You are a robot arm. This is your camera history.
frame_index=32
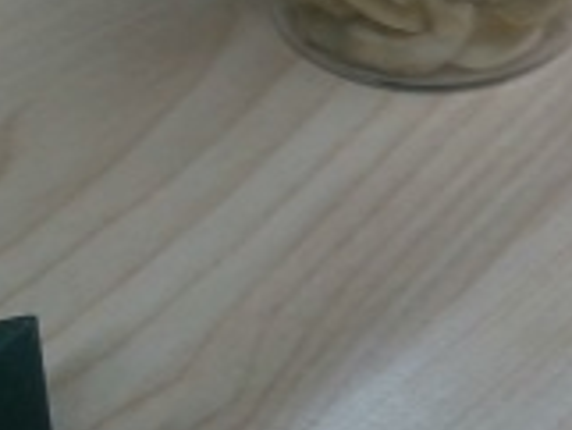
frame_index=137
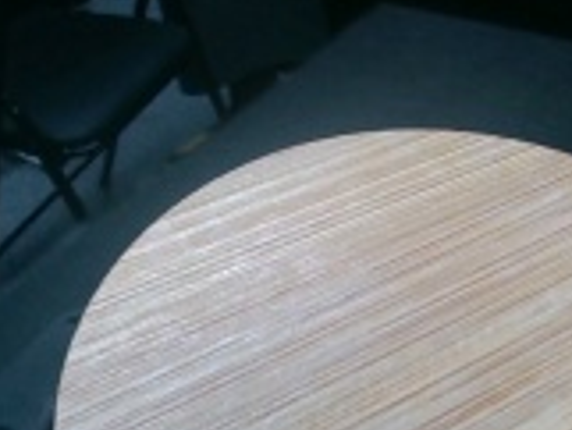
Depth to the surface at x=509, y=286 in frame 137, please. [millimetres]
~81 millimetres

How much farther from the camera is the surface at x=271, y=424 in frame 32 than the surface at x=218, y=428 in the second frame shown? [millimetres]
56 millimetres

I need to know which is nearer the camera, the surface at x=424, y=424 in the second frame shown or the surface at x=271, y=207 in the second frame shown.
the surface at x=424, y=424 in the second frame shown

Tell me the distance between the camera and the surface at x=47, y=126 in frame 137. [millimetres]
~1210 millimetres

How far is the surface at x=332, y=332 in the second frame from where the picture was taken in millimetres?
~78 millimetres

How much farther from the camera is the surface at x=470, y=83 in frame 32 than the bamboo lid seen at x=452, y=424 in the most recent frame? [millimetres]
105 millimetres

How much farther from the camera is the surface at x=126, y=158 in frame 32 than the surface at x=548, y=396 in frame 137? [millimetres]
99 millimetres

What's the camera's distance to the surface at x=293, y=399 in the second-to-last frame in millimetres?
~128 millimetres

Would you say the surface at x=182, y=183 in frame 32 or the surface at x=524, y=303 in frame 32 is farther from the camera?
the surface at x=182, y=183 in frame 32

